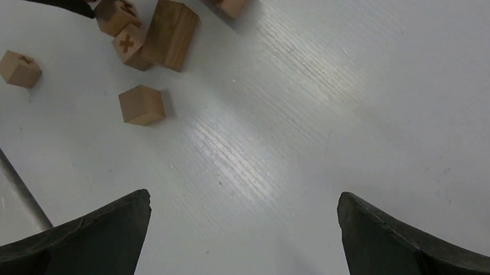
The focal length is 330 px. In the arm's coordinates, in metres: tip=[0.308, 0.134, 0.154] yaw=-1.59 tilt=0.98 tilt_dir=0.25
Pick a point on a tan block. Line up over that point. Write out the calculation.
Tan block: at (18, 69)
Spot straight below the gripper: (311, 188)
Error right in the picture ≈ -0.345 m
Error up in the picture ≈ 0.135 m
Picture right, in the arm's axes = (cos(yaw), sin(yaw)) = (cos(-1.59), sin(-1.59)) = (-0.019, -1.000)
Picture up, in the arm's axes = (-sin(yaw), cos(yaw)) = (1.000, -0.019)
Move = error right × picture right + error up × picture up = -0.345 × (-0.019, -1.000) + 0.135 × (1.000, -0.019) = (0.142, 0.342) m
Goal = tip + move = (0.308, 0.134) + (0.142, 0.342) = (0.450, 0.476) m
Length of the move = √(0.142² + 0.342²) = 0.370 m
Lined up to begin with (within 0.02 m)? 0.370 ≥ 0.02, so no
